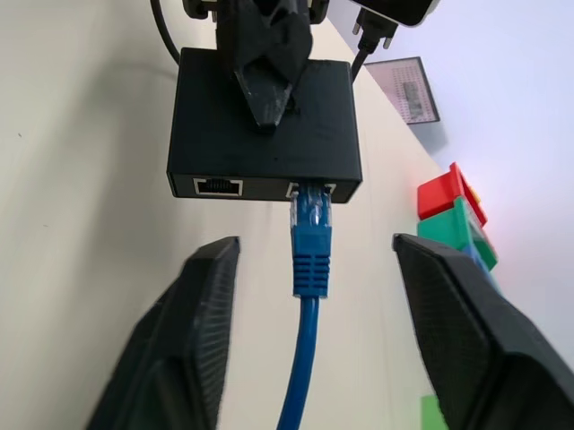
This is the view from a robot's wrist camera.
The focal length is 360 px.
Between the point at (69, 91) and the point at (424, 186), the one that comes first in depth is the point at (69, 91).
The distance between the lens and the point at (314, 85) is 140 mm.
In the real scene, the point at (424, 186) and the point at (326, 203) are separated by 575 mm, point to point.
From the camera's viewpoint, the farther of the point at (326, 203) and the point at (124, 260) is the point at (124, 260).
The point at (65, 133) lies at a distance from the point at (69, 91) of about 28 mm.
The camera is separated from the point at (65, 133) by 175 mm.
The z-distance from the camera to the point at (249, 118) is 127 mm.
